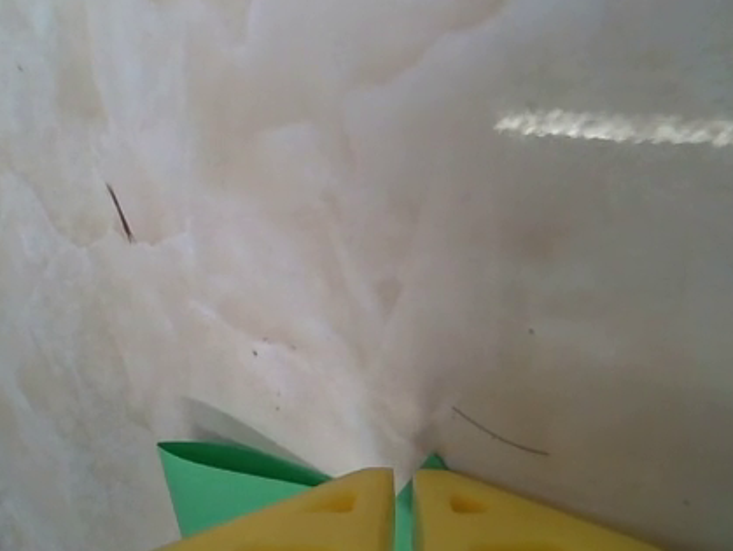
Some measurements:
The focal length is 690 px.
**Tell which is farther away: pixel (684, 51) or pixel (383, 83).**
Pixel (383, 83)

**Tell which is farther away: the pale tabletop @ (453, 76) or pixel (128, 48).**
Pixel (128, 48)

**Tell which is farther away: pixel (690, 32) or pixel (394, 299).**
Pixel (394, 299)

